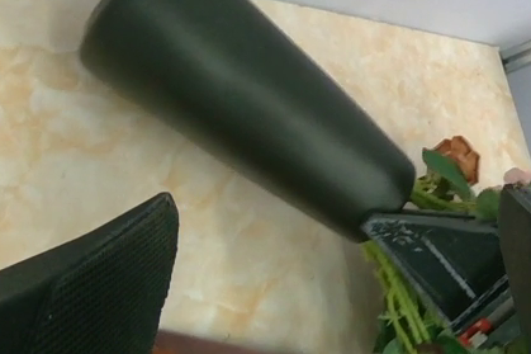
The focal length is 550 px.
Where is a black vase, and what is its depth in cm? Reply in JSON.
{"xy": [184, 47], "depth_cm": 29.9}
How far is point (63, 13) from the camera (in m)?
0.346
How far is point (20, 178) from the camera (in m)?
0.300
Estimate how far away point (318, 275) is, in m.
0.435
